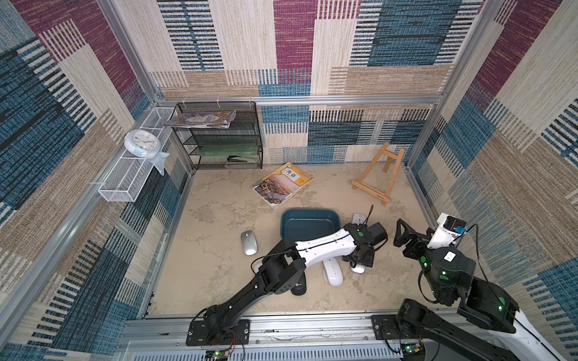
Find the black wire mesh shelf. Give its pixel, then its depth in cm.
(238, 146), 113.8 cm
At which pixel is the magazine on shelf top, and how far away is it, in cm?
(220, 118), 88.7 cm
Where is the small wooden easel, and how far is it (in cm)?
(365, 188), 106.5 cm
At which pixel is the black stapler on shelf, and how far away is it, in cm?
(231, 158), 111.5 cm
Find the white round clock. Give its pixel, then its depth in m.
(145, 144), 0.766 m
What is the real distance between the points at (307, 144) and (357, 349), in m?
0.863
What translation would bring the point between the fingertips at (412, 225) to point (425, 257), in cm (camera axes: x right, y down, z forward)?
-2.5, 5.9, -10.6
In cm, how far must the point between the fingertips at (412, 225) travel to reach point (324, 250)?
26.8
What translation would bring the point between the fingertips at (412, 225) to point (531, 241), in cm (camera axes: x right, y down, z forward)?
32.5, 4.4, -1.0
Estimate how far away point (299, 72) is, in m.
0.879
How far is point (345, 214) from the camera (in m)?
1.027
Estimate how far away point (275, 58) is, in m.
0.835
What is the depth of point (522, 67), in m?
0.643
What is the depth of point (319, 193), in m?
1.114
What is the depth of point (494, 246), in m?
0.754
